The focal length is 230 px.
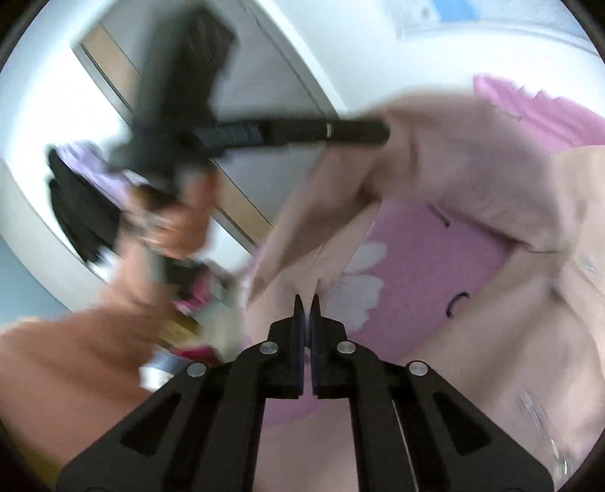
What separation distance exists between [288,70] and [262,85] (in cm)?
16.1

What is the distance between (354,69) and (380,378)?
915 millimetres

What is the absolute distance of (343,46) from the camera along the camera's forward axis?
57.9 cm

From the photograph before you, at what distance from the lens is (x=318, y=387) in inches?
2.50

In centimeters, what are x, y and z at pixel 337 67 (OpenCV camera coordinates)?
(13.4, -72.9, 74.2)

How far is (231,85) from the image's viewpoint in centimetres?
97.5

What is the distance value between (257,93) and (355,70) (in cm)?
59.9

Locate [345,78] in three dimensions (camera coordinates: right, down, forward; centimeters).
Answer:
(16.7, -68.9, 77.2)

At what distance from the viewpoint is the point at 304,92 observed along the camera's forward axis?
1.070 m

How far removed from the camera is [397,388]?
0.204 feet

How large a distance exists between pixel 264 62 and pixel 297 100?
292 millimetres

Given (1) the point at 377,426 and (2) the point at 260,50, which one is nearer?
(1) the point at 377,426

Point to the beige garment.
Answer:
(472,159)

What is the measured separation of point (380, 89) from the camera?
0.623 m

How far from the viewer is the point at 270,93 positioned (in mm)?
1045

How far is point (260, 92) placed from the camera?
1030mm
